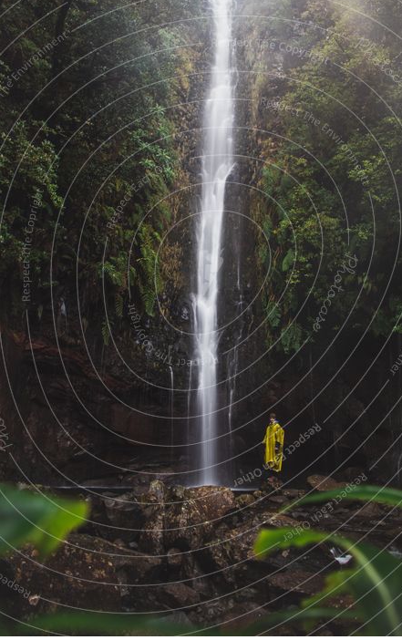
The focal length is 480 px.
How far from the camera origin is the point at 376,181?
994cm

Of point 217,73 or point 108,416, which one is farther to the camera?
point 217,73

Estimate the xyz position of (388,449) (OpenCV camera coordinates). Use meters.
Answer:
(4.18, 2.86, 10.84)

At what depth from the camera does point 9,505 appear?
4.55 ft

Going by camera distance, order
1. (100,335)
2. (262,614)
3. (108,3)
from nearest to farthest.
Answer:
(262,614), (108,3), (100,335)

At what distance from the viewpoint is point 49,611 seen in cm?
454

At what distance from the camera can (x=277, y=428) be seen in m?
10.7

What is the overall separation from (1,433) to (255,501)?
17.1 feet

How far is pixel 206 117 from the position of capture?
16867mm

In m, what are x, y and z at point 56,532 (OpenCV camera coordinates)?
(-0.38, 0.56, 1.32)

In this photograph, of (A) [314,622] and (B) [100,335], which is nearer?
(A) [314,622]

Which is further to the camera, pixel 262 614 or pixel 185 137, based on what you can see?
pixel 185 137

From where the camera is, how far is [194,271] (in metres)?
14.3

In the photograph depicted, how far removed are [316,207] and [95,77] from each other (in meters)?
5.72

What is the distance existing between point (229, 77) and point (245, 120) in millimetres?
2860

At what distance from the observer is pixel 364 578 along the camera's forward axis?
1458mm

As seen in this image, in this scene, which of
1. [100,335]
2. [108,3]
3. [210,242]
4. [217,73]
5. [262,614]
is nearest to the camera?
[262,614]

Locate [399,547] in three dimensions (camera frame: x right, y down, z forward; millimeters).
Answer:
(2502, 2853, 6186)

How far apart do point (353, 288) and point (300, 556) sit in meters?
6.09

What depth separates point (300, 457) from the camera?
12366mm

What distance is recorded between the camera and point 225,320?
13.9 meters

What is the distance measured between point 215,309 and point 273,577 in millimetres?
8566

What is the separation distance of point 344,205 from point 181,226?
17.5ft
